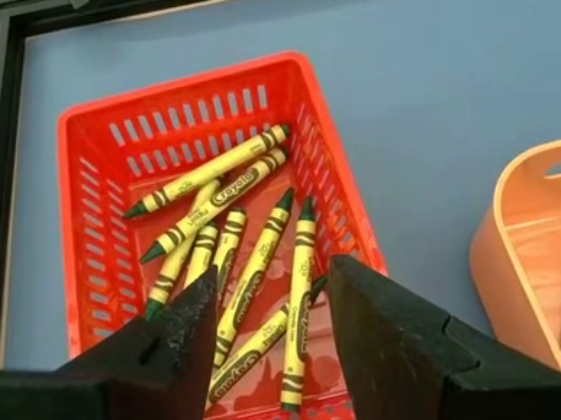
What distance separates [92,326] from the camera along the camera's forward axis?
6.84 inches

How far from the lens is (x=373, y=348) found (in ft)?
0.269

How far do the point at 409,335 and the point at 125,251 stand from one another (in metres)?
0.177

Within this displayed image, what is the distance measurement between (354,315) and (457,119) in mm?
200

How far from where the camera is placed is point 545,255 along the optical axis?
22.8 cm

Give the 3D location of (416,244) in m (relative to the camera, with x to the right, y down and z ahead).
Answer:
(0.064, 0.016, 0.235)

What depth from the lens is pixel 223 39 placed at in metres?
0.286

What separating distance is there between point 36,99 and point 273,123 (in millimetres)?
153

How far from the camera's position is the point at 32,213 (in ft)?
0.798

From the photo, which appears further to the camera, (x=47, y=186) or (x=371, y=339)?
(x=47, y=186)

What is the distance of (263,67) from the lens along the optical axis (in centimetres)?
20.8

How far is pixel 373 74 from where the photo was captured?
27.3cm

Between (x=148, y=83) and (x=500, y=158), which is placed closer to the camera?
(x=500, y=158)

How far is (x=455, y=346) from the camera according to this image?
0.068 m

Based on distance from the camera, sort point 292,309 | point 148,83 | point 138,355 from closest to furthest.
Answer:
point 138,355 < point 292,309 < point 148,83

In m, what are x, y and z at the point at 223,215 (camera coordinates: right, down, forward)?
(-0.029, 0.002, 0.236)

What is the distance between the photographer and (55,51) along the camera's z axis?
0.937ft

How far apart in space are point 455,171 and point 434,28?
0.094m

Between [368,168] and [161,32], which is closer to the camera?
[368,168]

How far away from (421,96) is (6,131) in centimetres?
23.6

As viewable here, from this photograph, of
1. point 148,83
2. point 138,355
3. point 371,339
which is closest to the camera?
point 138,355

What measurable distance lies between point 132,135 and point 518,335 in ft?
0.616

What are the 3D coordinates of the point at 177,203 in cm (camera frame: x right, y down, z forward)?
(-5.4, -0.3, 24.0)
